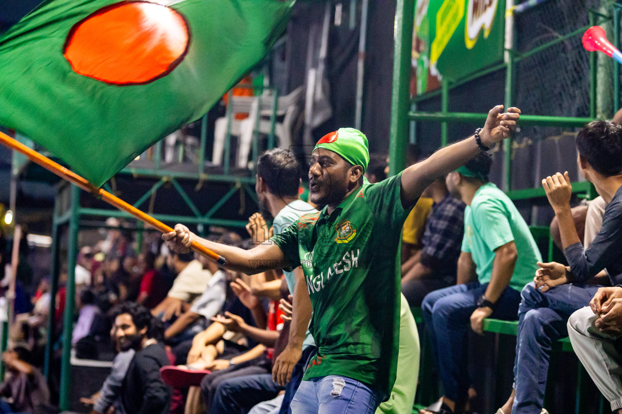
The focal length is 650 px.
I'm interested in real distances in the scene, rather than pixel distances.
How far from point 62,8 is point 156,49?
0.47m

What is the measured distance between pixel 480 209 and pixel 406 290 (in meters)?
1.09

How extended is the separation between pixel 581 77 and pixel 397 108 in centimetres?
217

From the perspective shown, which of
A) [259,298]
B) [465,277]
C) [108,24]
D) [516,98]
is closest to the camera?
[108,24]

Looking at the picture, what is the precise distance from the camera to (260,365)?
474 centimetres

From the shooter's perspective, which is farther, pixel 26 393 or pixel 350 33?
pixel 350 33

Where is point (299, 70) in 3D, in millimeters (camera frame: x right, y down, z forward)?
(-266, -3280, 15609)

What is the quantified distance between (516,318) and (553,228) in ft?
1.95

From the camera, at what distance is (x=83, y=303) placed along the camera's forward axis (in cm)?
922

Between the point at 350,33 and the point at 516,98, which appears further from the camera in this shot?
the point at 350,33

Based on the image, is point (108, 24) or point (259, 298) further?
point (259, 298)

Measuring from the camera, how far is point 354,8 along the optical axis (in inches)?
459

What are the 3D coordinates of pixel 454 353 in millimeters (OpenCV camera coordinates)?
(903, 923, 4113)

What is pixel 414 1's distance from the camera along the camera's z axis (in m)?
4.00

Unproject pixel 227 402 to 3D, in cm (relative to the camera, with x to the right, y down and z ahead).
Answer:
(-56, 131, 437)

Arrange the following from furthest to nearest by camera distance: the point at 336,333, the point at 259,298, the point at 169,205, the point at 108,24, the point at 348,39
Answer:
the point at 348,39
the point at 169,205
the point at 259,298
the point at 108,24
the point at 336,333

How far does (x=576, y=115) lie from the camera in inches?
212

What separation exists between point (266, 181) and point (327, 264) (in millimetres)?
1326

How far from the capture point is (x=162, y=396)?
215 inches

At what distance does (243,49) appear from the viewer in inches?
132

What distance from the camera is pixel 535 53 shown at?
20.0 ft

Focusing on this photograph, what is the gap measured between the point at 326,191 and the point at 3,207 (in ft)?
66.4

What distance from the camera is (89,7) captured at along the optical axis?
3.19m
